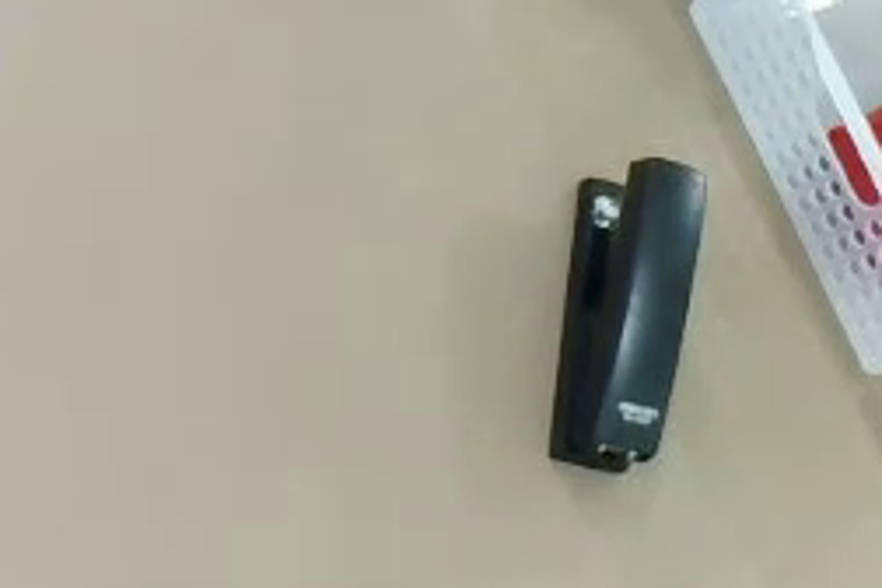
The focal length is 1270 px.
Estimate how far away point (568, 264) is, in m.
0.51
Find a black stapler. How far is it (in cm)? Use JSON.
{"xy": [635, 253], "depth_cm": 46.8}
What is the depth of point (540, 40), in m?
0.53
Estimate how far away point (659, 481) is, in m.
0.50
